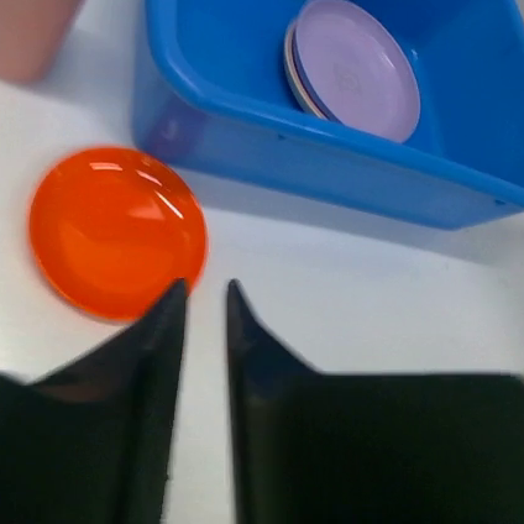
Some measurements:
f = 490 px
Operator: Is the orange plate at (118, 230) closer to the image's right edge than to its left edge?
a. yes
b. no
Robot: b. no
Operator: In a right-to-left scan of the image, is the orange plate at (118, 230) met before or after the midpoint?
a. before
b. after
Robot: b. after
